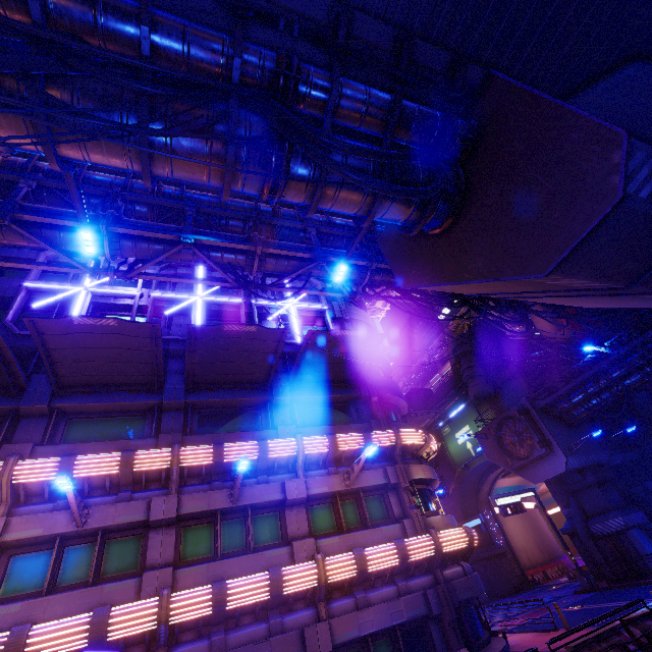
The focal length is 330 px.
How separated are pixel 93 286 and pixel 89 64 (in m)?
14.9

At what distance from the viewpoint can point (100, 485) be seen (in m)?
12.1

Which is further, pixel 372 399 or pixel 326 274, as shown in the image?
pixel 372 399

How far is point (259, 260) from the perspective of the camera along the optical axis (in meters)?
12.9

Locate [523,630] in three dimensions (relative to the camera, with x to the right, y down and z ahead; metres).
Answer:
(11.59, 17.88, 19.17)

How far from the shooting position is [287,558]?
1211 cm

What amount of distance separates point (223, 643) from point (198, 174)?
13591mm

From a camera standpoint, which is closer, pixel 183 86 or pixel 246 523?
pixel 183 86

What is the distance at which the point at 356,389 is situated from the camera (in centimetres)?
1847

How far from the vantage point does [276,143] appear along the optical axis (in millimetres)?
6672

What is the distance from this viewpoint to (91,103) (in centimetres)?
560

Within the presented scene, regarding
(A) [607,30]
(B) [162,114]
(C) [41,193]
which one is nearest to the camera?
(B) [162,114]

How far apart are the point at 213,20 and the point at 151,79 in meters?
1.80

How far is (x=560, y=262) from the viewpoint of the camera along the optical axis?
20.6ft

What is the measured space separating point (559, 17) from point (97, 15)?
9976 millimetres

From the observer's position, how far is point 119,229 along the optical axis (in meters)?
10.7

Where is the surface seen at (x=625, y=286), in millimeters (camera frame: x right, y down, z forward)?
(6990, -917, 7621)

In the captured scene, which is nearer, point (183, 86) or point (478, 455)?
point (183, 86)

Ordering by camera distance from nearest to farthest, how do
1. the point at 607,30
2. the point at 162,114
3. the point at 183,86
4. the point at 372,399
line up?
the point at 162,114
the point at 183,86
the point at 607,30
the point at 372,399

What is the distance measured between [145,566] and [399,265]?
1352cm

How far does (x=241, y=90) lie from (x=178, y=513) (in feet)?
43.8

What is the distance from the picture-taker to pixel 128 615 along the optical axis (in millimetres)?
9508

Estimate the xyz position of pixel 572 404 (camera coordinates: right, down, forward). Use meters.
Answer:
(20.34, 6.53, 26.95)
